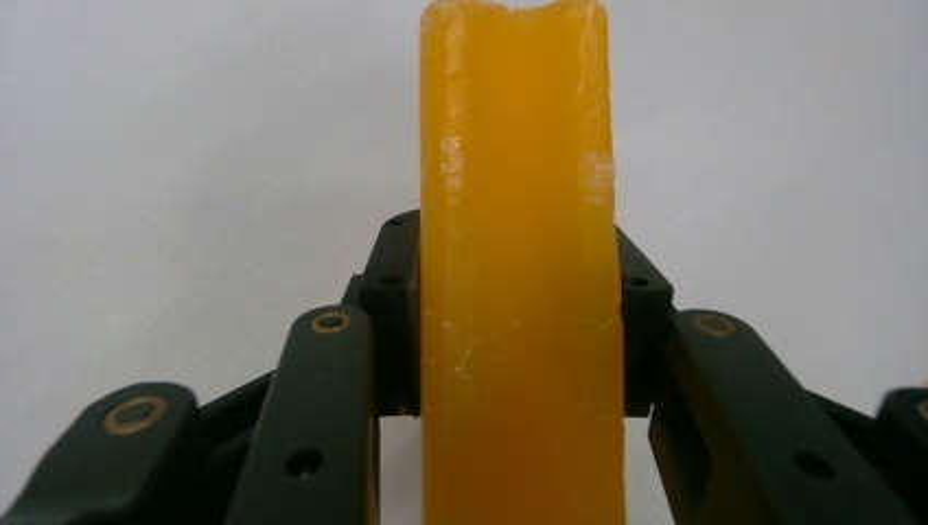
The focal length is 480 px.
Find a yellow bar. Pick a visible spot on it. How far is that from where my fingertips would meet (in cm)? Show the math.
Where the fingertips would meet: pixel (485, 242), depth ≈ 10.8 cm
Yellow bar: pixel (524, 445), depth ≈ 7.5 cm
Ahead = object depth - fingertip depth = 7.5 - 10.8 = -3.3 cm
Right of the fingertips ≈ 0.5 cm
Down from the fingertips ≈ 3.3 cm
Distance = √(ahead² + right² + down²) = √((-3.3)² + 0.5² + 3.3²) = 4.7 cm
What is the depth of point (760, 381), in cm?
6.3
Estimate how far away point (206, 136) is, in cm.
17.8
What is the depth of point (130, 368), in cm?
16.0
